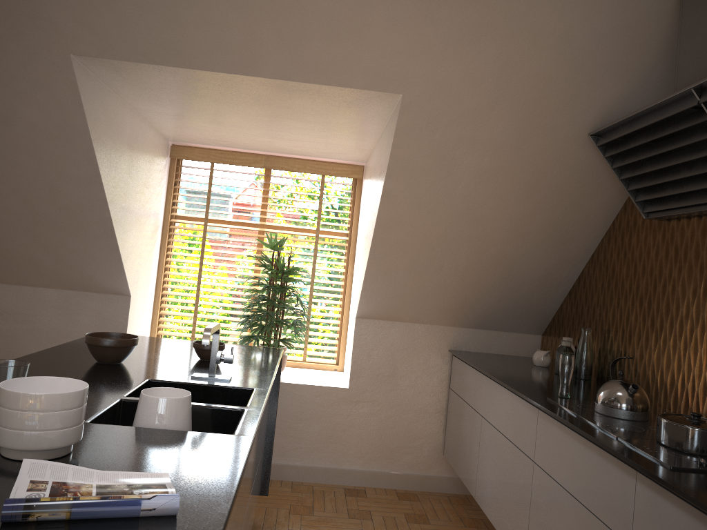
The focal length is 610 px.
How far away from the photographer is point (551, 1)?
7.86ft

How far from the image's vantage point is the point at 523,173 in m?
3.06

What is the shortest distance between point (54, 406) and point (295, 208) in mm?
3455

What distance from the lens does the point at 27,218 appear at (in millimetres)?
3418

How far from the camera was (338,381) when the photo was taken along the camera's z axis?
13.8 feet

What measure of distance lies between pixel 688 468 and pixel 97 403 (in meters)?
1.70

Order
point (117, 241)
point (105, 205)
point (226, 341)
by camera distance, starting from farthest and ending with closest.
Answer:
point (226, 341) → point (117, 241) → point (105, 205)

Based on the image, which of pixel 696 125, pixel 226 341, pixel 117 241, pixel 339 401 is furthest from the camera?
pixel 226 341

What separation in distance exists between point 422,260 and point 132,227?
5.90 feet

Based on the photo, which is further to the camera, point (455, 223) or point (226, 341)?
point (226, 341)

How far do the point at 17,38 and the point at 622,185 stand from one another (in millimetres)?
2756

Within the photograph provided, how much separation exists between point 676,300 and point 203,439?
210 cm

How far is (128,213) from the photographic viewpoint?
3.68 metres

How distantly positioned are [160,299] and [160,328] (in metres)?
0.22

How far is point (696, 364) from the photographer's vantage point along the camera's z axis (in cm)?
246

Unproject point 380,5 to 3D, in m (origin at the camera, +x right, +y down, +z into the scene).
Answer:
(0.11, -0.93, 2.43)

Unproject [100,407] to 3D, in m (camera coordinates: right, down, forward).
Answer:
(-0.74, 0.49, 1.78)

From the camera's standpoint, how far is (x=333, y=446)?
13.0ft

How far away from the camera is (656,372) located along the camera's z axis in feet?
8.99

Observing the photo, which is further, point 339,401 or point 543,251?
point 339,401

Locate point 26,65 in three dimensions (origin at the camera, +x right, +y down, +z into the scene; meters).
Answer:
(-1.44, -0.76, 2.69)

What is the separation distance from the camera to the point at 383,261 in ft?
11.8

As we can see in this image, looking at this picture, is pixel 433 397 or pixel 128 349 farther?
pixel 433 397
